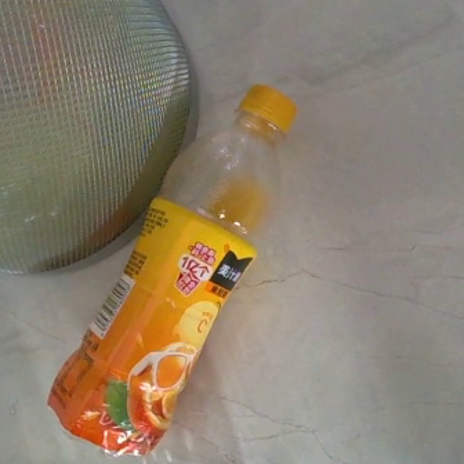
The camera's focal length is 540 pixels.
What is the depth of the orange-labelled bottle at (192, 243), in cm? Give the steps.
Physical size ≈ 20.1 cm
Edges: (92, 441), (271, 89)
Size in the image = √((271 - 92)² + (441 - 89)²) = 395 px
Distance from the camera = focal length × physical size / size in the image = 540 × 20.1 / 395 = 27.5 cm
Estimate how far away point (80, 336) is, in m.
0.34
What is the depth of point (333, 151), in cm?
31.9
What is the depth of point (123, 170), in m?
0.28
